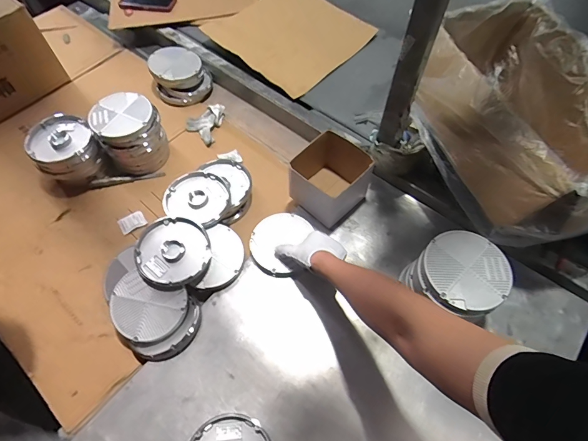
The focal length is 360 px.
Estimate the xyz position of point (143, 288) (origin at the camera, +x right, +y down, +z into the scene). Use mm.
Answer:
(-290, 131, 693)

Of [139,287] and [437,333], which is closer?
[437,333]

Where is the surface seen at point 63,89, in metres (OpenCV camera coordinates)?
(-0.724, -0.411, 1.126)

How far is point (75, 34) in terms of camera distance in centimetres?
128.1

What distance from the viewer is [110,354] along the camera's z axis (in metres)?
0.707

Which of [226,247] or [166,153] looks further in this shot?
[166,153]

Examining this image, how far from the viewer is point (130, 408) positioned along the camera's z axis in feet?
2.048

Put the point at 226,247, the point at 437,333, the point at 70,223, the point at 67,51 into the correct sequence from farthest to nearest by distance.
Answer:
the point at 67,51 → the point at 70,223 → the point at 226,247 → the point at 437,333

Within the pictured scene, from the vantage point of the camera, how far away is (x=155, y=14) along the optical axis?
1.237m

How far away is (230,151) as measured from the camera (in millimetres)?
960

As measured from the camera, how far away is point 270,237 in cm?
77.7

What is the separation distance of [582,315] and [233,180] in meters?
0.795

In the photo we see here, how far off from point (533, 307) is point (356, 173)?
459mm

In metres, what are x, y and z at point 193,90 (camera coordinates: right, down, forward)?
(-0.307, -0.398, 1.097)

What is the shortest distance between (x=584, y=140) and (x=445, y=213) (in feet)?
1.082

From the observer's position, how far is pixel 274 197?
955mm

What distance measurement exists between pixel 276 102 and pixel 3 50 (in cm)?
73.9

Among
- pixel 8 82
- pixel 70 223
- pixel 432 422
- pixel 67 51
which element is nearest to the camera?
pixel 432 422

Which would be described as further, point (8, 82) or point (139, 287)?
point (8, 82)

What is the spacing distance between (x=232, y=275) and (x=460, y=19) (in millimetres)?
774

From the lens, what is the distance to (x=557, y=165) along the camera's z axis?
58.5 centimetres

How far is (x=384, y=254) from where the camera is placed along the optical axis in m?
0.783

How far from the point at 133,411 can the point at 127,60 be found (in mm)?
1063
